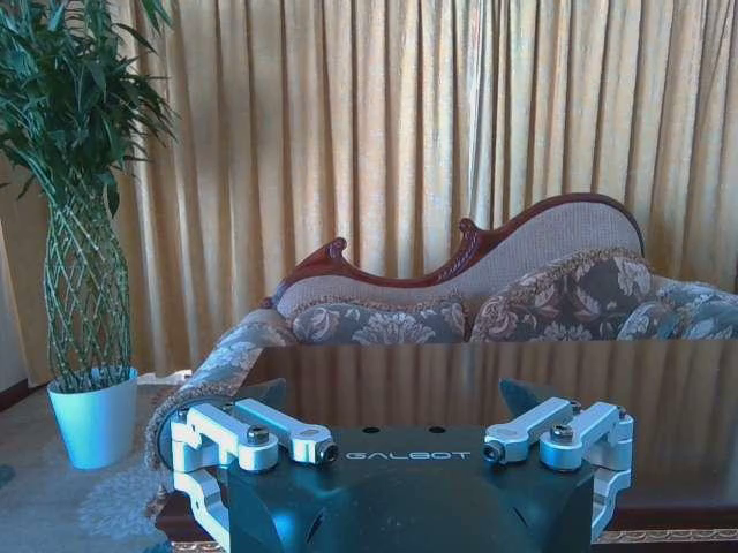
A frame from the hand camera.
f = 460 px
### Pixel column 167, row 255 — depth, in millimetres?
2482 mm.

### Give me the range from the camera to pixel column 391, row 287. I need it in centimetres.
198.0 cm.

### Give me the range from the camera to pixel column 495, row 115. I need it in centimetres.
242.4 cm.

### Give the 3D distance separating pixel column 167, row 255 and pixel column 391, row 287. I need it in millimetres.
1314 mm.

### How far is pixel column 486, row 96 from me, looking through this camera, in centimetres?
239.0 cm.

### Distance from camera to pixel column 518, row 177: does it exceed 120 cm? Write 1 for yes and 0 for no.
1

